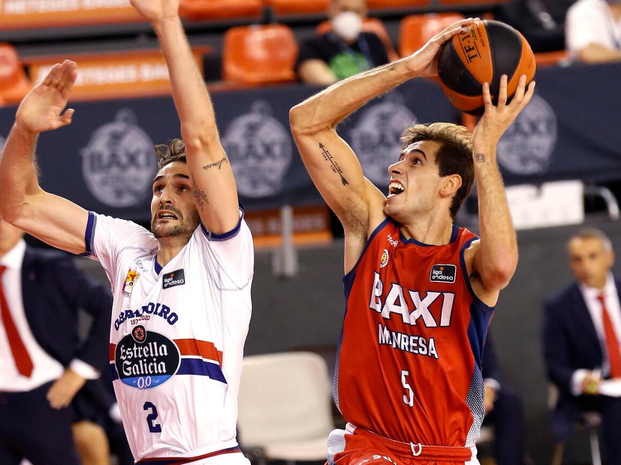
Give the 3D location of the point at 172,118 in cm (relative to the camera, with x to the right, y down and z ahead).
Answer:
(-105, -87, 1448)

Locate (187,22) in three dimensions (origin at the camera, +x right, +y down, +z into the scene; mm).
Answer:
(-1364, -2331, 21208)

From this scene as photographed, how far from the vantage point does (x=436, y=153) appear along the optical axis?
27.2 ft

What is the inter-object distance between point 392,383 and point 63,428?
4508 mm

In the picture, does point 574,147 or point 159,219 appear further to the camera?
point 574,147

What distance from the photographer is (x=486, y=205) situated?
733 cm

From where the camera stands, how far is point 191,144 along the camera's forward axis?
666 cm

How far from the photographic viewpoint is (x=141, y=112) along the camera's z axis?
1446 centimetres

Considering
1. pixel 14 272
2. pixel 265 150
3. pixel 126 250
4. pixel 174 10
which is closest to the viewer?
pixel 174 10

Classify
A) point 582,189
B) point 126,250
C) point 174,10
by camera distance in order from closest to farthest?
point 174,10 → point 126,250 → point 582,189

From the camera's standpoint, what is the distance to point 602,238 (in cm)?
1479

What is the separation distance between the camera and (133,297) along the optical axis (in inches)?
283

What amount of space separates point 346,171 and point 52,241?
1.31 metres

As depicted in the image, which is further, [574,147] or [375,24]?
[375,24]

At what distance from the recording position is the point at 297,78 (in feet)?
57.3

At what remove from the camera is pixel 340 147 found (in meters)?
8.23

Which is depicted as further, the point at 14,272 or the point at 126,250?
the point at 14,272

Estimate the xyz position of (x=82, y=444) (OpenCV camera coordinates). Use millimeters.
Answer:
(-1489, 1384, 12529)

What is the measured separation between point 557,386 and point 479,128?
7313 mm

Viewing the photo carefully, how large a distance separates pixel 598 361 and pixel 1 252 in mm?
4857

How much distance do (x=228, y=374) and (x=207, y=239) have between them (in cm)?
50

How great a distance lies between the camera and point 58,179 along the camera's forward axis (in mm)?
14226

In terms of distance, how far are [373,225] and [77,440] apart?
4.83 meters
